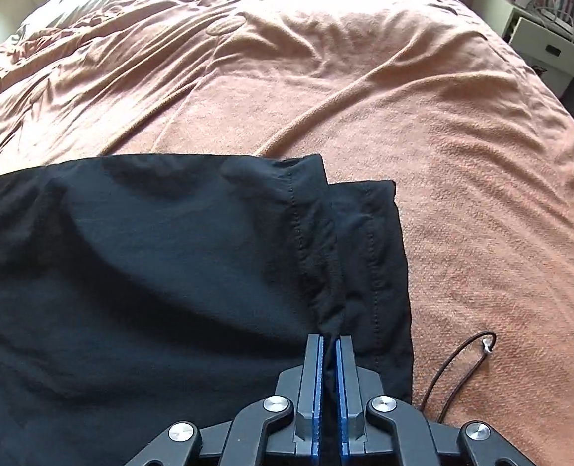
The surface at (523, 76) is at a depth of 29.1 centimeters.
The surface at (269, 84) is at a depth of 29.0 centimeters.
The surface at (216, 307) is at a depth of 14.9 centimeters.
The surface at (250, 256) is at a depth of 16.7 centimeters.
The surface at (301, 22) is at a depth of 32.0 centimeters.
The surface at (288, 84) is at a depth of 28.8 centimeters.
